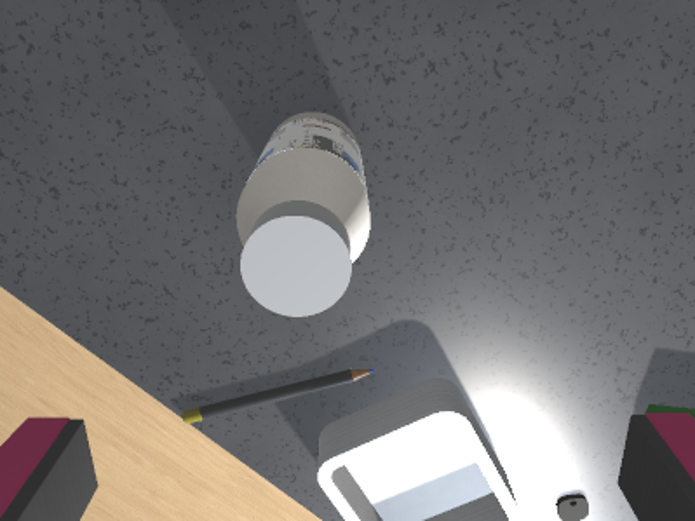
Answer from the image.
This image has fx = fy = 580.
Input: Checking: how far is the key at (573, 514) from my camera right now (cm)? Tell me briefly.
Output: Approximately 35.1 centimetres.
Input: From where the camera stands, is the pen at (274, 394) or the bottle at (303, 216) closer? Answer in a sentence.
Output: The bottle is closest.
Input: depth from camera for the spot at pixel (56, 218)
In cm, please. Tell me briefly.
Output: 27.4 centimetres or so.
Input: Relative to the spot at pixel (276, 58), how far back does the tray at (417, 474) sit (cm)? Tell me briefly.
Output: Estimated 9.1 centimetres.
